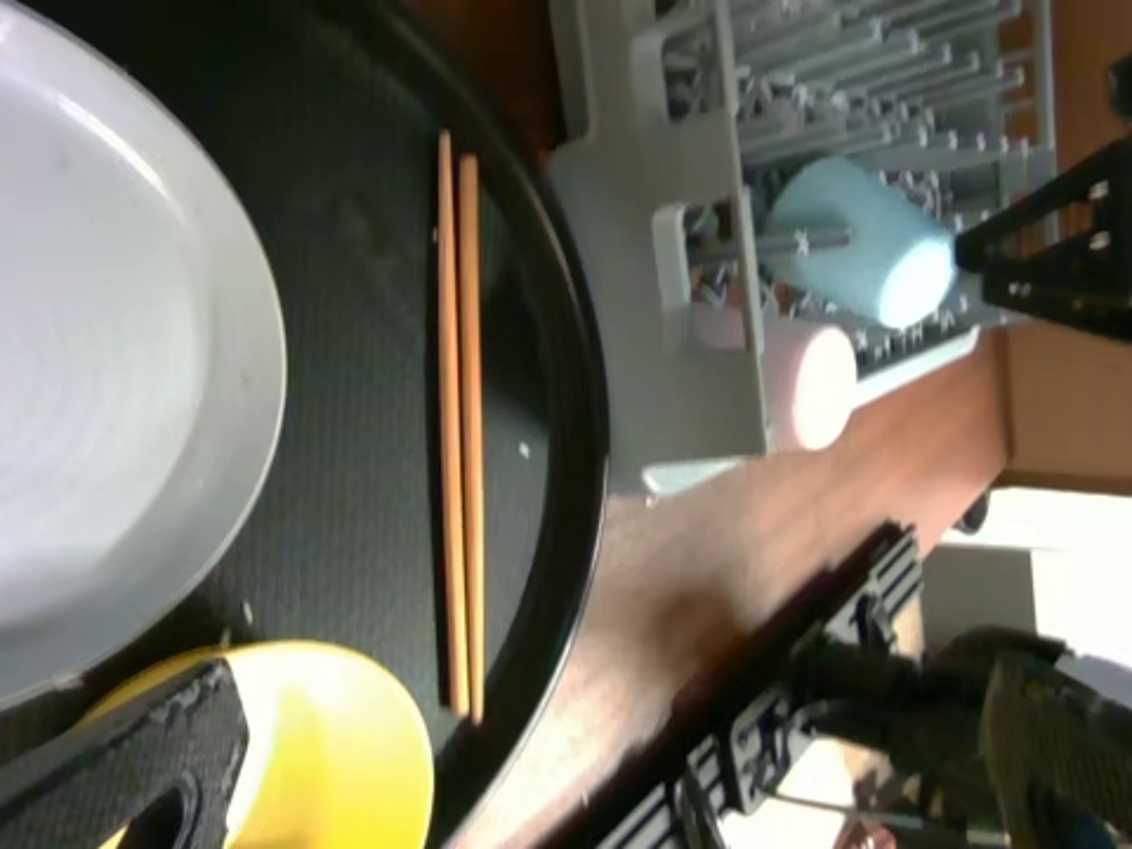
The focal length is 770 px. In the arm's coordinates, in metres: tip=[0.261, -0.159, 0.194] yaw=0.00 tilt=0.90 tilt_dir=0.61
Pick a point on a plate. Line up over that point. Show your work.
Plate: pixel (76, 369)
Spot straight below the gripper: (147, 534)
Offset right in the picture: about -0.019 m
Offset up in the picture: about 0.051 m
Picture right, in the arm's axes = (cos(yaw), sin(yaw)) = (cos(0.00), sin(0.00)) = (1.000, 0.000)
Picture up, in the arm's axes = (-sin(yaw), cos(yaw)) = (0.000, 1.000)
Move = offset right * picture right + offset up * picture up = -0.019 * (1.000, 0.000) + 0.051 * (0.000, 1.000) = (-0.019, 0.051) m
Target = tip + move = (0.261, -0.159) + (-0.019, 0.051) = (0.242, -0.108) m
Length of the move = sqrt((-0.019)^2 + 0.051^2) = 0.054 m
Already lined up (within 0.02 m)? 0.054 >= 0.02, so no
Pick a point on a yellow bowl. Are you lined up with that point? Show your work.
Yellow bowl: pixel (338, 767)
Spot straight below the gripper: (147, 534)
Offset right in the picture: about 0.057 m
Offset up in the picture: about -0.086 m
Picture right, in the arm's axes = (cos(yaw), sin(yaw)) = (cos(0.00), sin(0.00)) = (1.000, 0.000)
Picture up, in the arm's axes = (-sin(yaw), cos(yaw)) = (0.000, 1.000)
Move = offset right * picture right + offset up * picture up = 0.057 * (1.000, 0.000) + (-0.086) * (0.000, 1.000) = (0.057, -0.086) m
Target = tip + move = (0.261, -0.159) + (0.057, -0.086) = (0.318, -0.245) m
Length of the move = sqrt(0.057^2 + (-0.086)^2) = 0.103 m
Lined up (within 0.02 m)? 0.103 >= 0.02, so no
